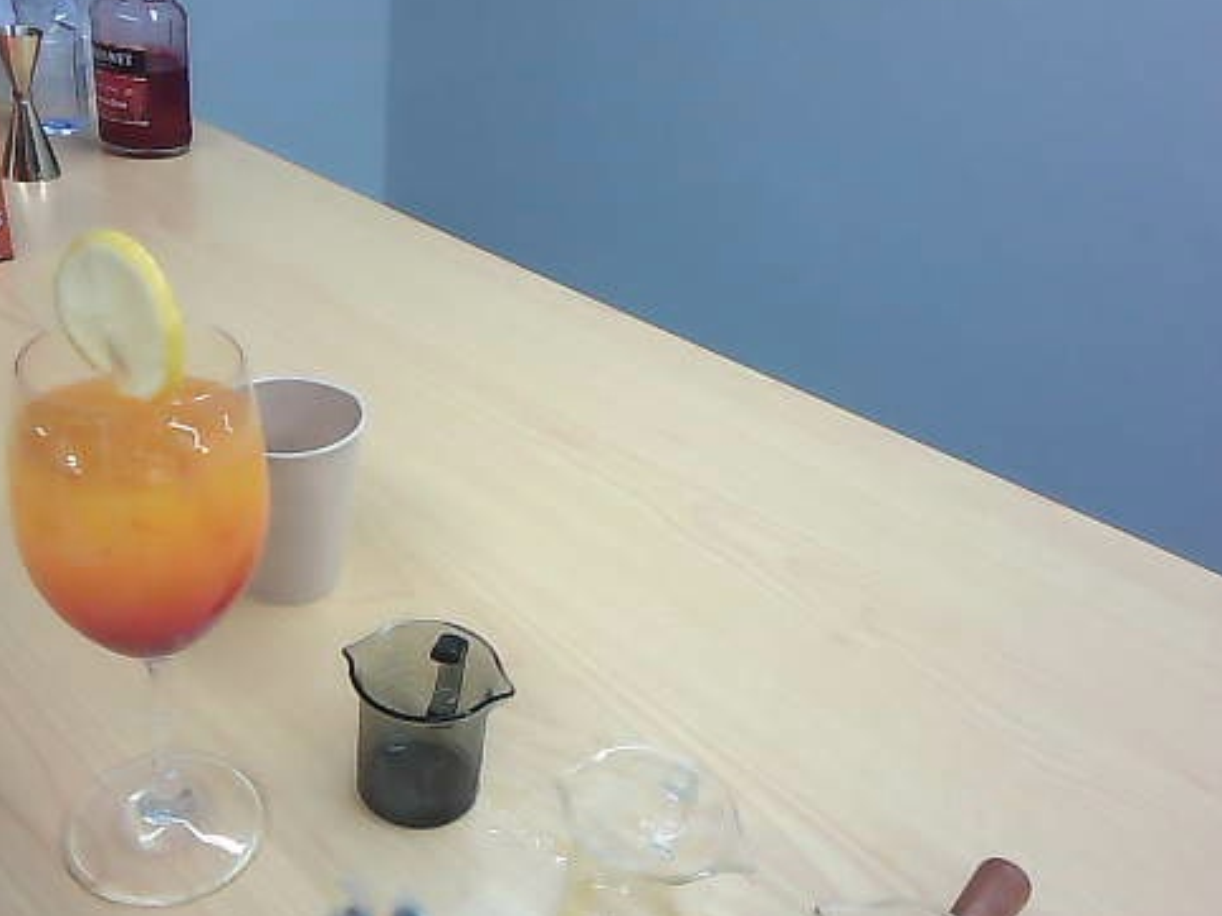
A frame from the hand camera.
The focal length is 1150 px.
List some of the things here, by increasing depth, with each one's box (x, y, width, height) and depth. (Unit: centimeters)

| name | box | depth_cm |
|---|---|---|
| orange cocktail glass | [8, 326, 260, 580] | 33.2 |
| lemon slice | [56, 228, 129, 169] | 35.4 |
| black measuring cup | [344, 620, 170, 207] | 44.7 |
| beige cup | [250, 377, 117, 228] | 57.6 |

